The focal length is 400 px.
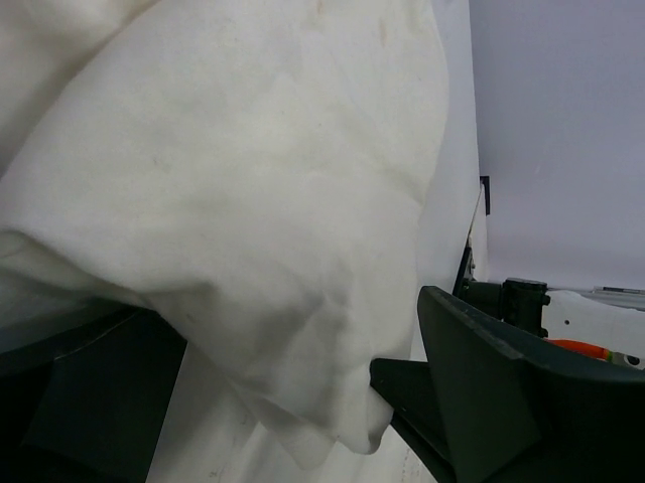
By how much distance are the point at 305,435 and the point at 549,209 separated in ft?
2.75

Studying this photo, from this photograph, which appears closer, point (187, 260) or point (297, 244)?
point (187, 260)

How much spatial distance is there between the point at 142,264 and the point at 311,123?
108mm

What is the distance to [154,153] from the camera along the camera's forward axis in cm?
10.8

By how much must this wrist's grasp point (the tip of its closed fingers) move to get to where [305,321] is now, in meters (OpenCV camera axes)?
(0.000, 0.013, 0.012)

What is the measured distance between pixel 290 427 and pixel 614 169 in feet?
2.70

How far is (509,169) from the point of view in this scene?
806mm

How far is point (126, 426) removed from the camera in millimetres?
102

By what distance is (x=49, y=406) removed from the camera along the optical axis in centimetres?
7.2

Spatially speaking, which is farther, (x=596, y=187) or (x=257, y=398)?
(x=596, y=187)

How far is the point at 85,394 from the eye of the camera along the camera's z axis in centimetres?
8.3

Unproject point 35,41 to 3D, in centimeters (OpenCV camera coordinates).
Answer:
(-7.1, -5.2, 9.8)

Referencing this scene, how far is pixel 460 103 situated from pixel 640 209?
47.8 centimetres

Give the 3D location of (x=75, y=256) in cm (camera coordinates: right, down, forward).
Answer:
(-5.4, 0.2, 8.6)

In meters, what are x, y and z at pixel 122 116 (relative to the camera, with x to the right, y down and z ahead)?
(-0.050, -0.033, 0.099)

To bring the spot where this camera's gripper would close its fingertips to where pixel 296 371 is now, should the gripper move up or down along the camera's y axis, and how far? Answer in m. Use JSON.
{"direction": "down", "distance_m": 0.033}

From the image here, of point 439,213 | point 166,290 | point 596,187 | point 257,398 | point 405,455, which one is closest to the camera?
point 166,290

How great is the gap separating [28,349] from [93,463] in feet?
0.10

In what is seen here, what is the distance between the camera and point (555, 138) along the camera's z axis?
0.73 metres

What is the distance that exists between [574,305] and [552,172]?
370 millimetres

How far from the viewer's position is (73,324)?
0.362 feet

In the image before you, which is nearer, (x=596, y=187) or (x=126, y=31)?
(x=126, y=31)

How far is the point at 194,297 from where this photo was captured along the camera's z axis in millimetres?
119

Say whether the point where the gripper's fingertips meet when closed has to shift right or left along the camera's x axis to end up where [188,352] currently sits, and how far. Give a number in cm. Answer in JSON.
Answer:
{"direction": "left", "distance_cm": 4.4}

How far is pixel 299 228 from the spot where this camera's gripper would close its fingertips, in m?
0.03

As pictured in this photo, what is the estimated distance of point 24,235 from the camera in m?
0.08

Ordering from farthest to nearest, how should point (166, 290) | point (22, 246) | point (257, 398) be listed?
1. point (257, 398)
2. point (166, 290)
3. point (22, 246)
